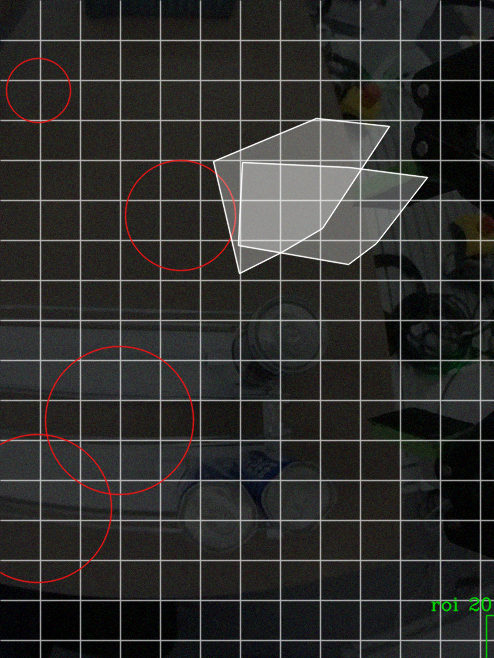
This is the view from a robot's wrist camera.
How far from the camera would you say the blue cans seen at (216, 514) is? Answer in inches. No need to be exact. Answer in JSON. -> {"answer_in": 9}
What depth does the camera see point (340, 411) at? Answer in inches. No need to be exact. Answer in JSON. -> {"answer_in": 16}
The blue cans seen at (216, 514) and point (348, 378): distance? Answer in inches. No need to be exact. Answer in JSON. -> {"answer_in": 9}
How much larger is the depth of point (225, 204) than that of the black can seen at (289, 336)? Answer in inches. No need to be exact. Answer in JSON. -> {"answer_in": 7}
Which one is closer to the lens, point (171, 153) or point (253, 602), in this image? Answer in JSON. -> {"answer": "point (171, 153)"}
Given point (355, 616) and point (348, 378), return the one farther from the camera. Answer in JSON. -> {"answer": "point (355, 616)"}
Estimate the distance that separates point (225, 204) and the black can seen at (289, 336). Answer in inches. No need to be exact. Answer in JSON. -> {"answer_in": 10}
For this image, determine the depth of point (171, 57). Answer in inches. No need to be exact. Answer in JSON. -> {"answer_in": 19}
